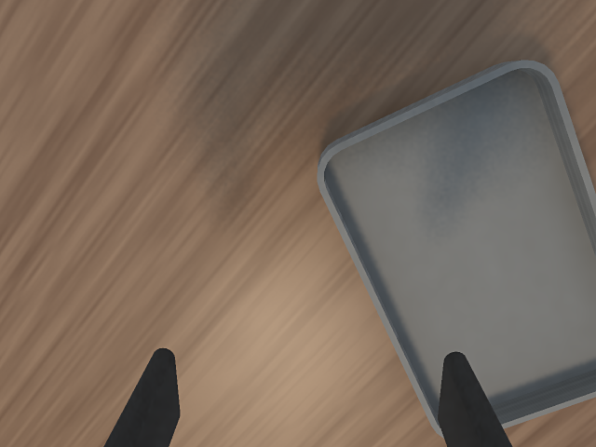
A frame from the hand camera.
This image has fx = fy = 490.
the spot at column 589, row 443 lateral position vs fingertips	right 11.8 cm
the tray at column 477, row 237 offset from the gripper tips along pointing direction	6.1 cm
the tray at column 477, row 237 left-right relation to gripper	right
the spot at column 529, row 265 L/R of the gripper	right
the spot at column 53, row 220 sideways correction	left 9.9 cm
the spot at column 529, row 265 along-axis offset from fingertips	6.0 cm
